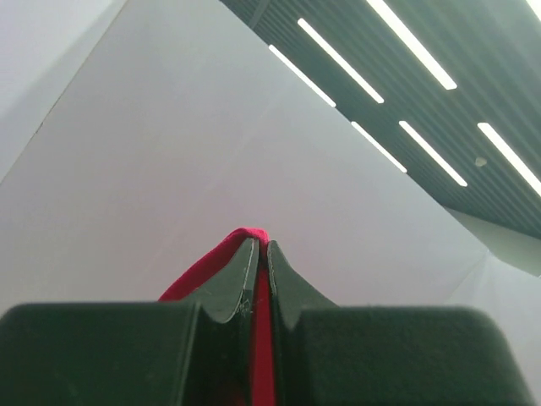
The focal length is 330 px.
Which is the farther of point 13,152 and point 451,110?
point 451,110

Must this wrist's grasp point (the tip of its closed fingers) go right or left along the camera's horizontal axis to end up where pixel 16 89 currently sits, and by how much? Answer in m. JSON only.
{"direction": "left", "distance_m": 0.408}

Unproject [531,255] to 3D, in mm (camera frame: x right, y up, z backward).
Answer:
(2589, -473, -3169)

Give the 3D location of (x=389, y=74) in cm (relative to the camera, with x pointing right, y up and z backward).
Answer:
(118.2, 123.5, -310.1)

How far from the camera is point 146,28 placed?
2.346 feet

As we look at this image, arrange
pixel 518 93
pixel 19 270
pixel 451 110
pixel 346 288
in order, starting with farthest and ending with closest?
1. pixel 451 110
2. pixel 518 93
3. pixel 346 288
4. pixel 19 270

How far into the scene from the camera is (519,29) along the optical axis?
2098 mm

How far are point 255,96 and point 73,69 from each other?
0.397 metres

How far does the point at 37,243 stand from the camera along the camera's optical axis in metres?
0.783

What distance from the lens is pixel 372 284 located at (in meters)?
1.015

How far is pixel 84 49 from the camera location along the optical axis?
2.188ft

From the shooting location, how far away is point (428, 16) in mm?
2395

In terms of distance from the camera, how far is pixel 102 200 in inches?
31.08

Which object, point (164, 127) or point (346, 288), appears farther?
point (346, 288)

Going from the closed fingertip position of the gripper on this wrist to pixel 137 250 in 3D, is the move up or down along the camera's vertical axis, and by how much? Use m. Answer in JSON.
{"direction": "down", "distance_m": 0.095}

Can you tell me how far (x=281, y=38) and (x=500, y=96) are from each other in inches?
84.57

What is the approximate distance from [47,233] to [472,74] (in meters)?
2.983

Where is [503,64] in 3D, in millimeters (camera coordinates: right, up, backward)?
(1713, 1010, -2341)

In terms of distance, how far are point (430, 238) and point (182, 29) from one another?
0.905 metres

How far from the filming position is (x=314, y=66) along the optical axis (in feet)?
11.937

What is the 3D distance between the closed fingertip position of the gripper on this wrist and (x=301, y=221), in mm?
774

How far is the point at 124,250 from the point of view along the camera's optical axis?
831mm

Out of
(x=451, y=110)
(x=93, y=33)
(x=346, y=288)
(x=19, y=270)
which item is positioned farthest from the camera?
(x=451, y=110)

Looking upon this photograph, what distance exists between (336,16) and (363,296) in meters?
2.721

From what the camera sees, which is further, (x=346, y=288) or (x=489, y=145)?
(x=489, y=145)

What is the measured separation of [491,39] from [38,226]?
2827 millimetres

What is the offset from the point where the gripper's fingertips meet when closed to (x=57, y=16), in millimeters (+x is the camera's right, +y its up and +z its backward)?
(-327, 318, -370)
